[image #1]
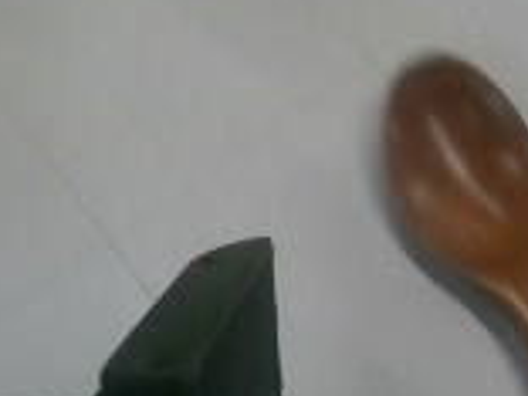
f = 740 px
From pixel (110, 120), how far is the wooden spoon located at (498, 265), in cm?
12.1 cm
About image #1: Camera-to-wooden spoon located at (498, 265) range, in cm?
18.4 cm
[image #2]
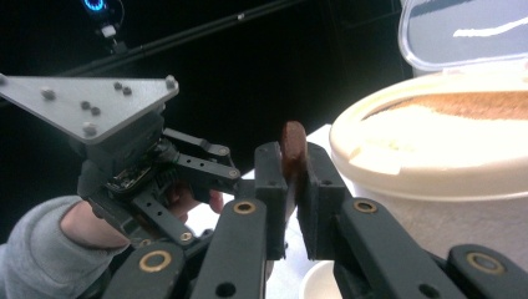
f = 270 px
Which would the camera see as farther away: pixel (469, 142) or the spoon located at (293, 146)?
pixel (469, 142)
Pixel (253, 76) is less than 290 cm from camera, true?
yes
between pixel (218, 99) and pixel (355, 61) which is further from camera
pixel (355, 61)
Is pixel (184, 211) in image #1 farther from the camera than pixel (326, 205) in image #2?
yes
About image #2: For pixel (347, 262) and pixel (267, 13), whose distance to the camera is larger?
pixel (267, 13)
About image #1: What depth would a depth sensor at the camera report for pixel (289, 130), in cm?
22.0 cm
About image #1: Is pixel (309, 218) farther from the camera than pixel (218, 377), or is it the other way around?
pixel (309, 218)
